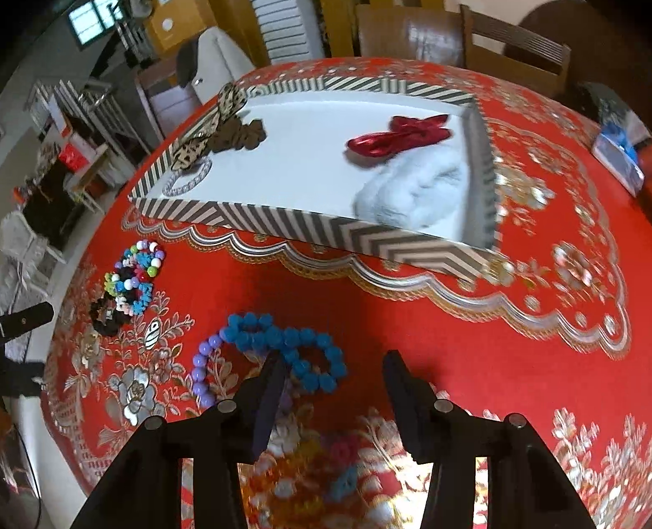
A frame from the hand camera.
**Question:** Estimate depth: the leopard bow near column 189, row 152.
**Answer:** 236 mm

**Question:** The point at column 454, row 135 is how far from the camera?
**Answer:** 221 mm

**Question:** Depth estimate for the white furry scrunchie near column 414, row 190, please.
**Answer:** 138 mm

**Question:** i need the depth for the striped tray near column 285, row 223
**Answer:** 160 mm

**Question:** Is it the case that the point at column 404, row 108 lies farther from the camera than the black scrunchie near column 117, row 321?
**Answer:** Yes

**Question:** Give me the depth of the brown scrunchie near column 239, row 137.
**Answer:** 252 mm

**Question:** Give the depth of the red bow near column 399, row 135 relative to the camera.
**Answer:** 182 mm

